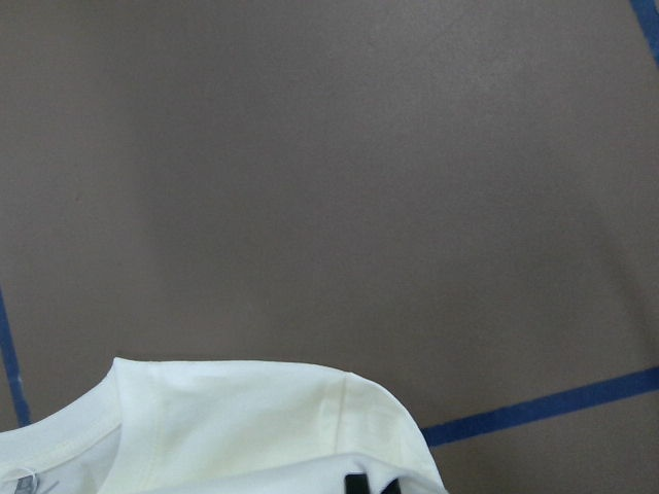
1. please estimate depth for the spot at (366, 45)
26.0 centimeters.
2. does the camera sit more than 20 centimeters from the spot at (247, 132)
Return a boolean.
True
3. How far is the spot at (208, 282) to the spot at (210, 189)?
5.3 centimeters.
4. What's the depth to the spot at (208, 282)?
27.1 centimeters.
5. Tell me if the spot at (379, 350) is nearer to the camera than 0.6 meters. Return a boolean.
True
